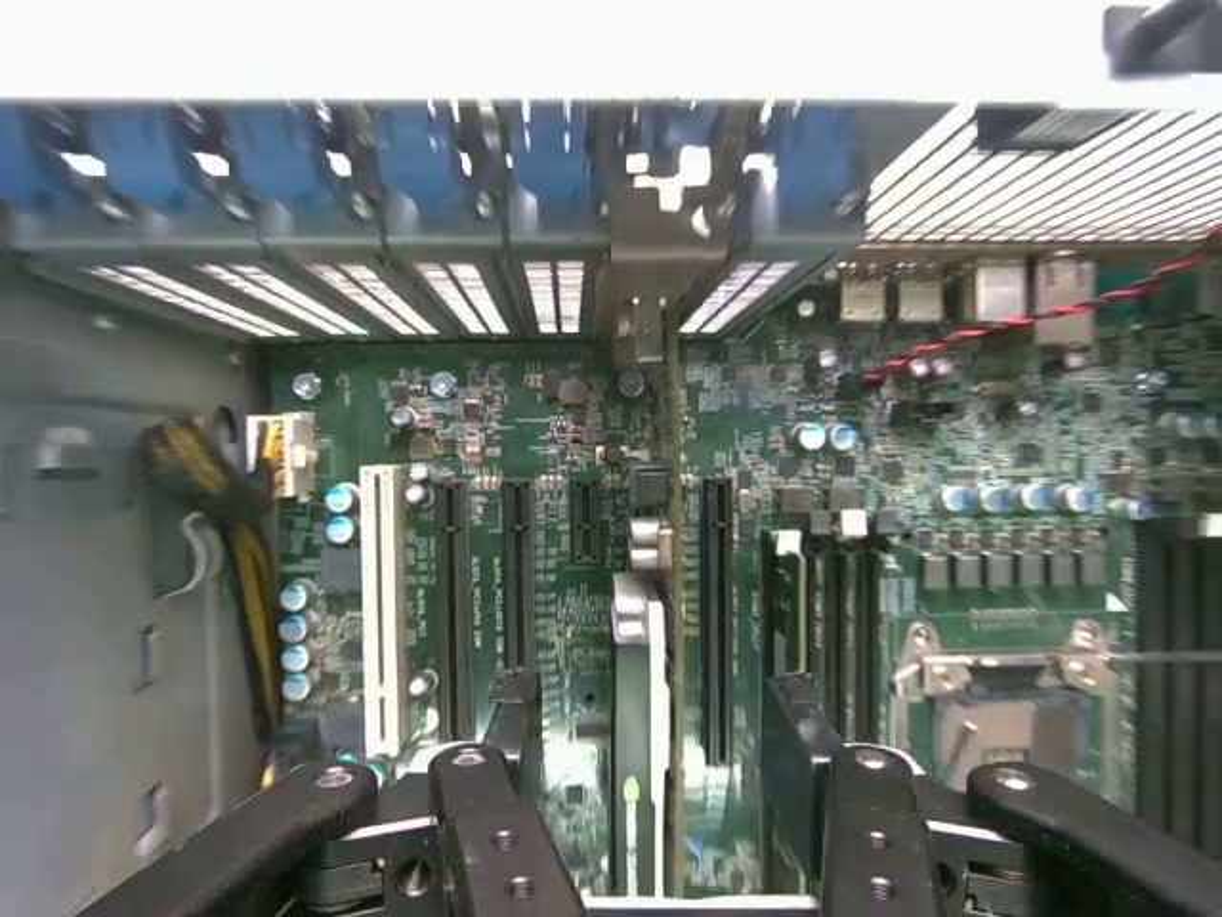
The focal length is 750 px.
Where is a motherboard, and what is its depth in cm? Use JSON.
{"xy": [913, 533], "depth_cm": 24.1}
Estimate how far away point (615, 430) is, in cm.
23.6
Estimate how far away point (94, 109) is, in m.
0.11
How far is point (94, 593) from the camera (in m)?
0.15
